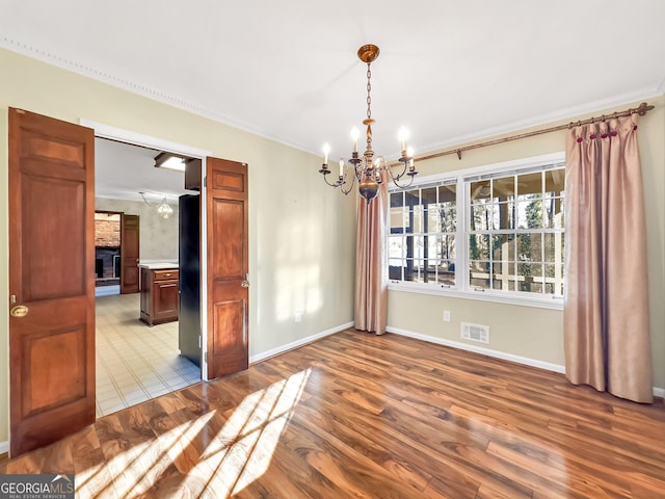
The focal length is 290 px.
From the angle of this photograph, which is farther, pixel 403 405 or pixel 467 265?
pixel 467 265

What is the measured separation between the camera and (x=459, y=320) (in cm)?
373

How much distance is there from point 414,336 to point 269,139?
3.26m

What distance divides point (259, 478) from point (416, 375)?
184 centimetres

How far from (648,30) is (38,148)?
399 centimetres

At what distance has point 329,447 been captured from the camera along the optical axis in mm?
1940

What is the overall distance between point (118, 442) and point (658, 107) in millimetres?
5070

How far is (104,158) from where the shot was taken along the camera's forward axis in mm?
4289

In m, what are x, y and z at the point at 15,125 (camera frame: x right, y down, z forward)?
(-1.98, -0.77, 1.80)

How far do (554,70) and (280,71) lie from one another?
2.12 metres

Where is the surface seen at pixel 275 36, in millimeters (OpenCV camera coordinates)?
(-368, -1379, 1881)

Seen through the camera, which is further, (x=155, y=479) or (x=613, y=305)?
(x=613, y=305)

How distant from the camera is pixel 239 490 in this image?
63.2 inches

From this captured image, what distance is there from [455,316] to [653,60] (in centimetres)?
289

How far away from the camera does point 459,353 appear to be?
11.7ft

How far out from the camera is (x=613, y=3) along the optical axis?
5.31 feet

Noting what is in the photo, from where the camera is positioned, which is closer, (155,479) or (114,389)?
(155,479)

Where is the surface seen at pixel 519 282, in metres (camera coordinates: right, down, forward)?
(2.17, 0.38, 3.37)

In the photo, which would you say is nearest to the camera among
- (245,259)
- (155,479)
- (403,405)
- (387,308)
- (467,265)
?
(155,479)

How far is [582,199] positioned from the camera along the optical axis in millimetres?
2779

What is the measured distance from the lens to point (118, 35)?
6.12 feet

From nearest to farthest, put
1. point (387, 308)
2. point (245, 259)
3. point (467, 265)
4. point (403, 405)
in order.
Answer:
point (403, 405) → point (245, 259) → point (467, 265) → point (387, 308)

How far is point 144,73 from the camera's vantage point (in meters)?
2.27
